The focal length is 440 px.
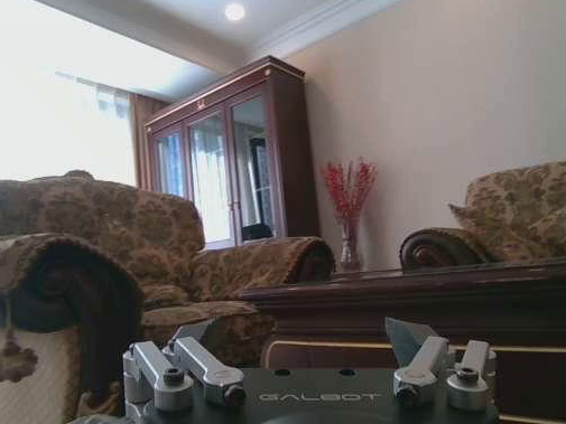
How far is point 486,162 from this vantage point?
2.507 meters

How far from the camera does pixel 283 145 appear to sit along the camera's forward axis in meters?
3.023

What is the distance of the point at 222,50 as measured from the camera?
3713 mm

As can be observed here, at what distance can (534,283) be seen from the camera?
507 millimetres

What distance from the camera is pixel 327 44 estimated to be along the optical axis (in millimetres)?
3245

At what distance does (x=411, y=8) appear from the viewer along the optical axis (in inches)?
111.79

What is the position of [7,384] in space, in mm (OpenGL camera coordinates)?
(-721, -452, -1114)

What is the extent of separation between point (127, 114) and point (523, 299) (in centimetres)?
390.5

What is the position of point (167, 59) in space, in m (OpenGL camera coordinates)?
(-0.887, 1.169, -3.395)

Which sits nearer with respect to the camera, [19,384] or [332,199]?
[19,384]

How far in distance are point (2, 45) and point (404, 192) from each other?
2885 millimetres

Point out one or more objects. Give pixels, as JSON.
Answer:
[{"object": "glass-fronted cabinet", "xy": [226, 165]}]

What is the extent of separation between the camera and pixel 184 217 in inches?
77.85

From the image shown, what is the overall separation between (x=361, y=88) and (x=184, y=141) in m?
1.470

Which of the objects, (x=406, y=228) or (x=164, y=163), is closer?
(x=406, y=228)

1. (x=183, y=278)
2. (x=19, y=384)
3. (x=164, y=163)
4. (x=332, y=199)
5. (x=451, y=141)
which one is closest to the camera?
(x=19, y=384)

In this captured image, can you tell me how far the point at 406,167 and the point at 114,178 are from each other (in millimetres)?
2347

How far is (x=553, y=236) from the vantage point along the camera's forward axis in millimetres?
1808
